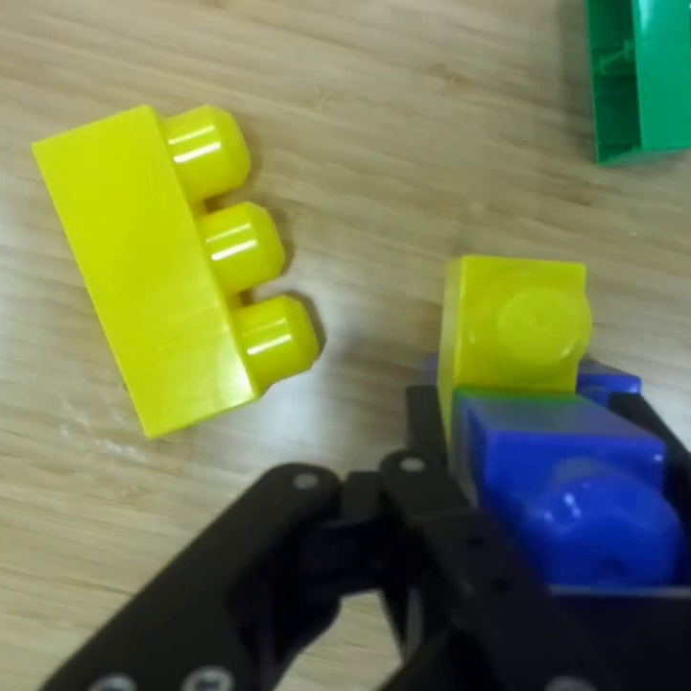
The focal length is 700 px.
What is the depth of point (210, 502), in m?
0.252
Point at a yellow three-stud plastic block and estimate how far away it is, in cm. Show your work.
Position in the image: (131, 273)
Edges: (124, 111), (242, 405)
Size in pixels = sqrt((242 - 124)**2 + (405 - 111)**2) = 317 px
Actual size ~ 9.5 cm
Distance from the camera = focal length * actual size / size in pixels = 700 * 9.5 / 317 = 21.0 cm
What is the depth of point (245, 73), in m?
0.235
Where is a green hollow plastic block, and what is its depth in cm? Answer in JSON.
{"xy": [663, 76], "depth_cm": 21.1}
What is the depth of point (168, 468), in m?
0.250
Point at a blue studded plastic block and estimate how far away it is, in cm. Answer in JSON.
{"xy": [583, 490], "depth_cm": 11.9}
